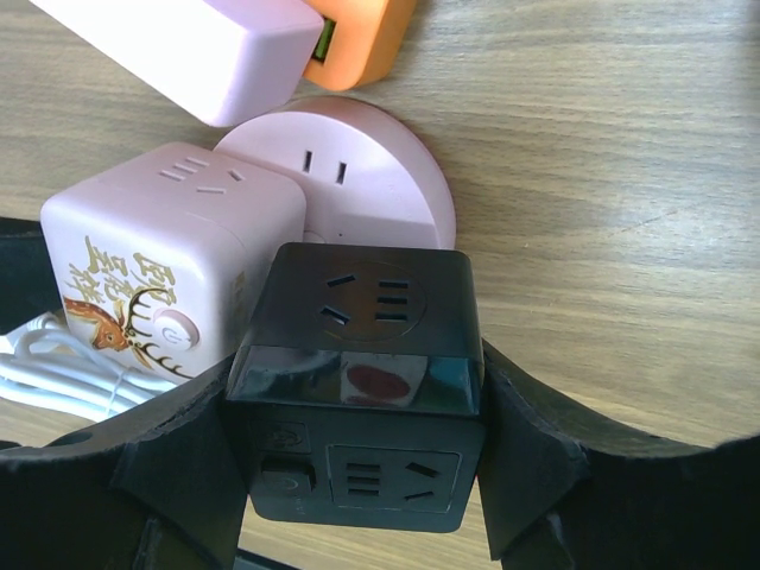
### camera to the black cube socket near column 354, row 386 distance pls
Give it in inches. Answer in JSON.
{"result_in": 4.1}

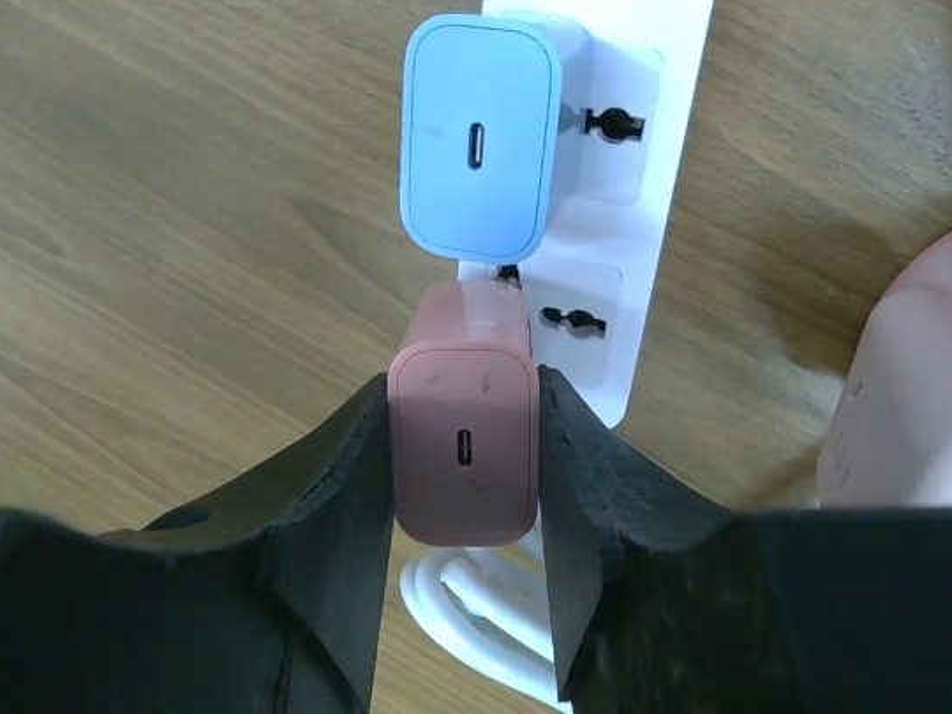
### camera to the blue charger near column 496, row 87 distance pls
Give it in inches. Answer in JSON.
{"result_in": 4.6}

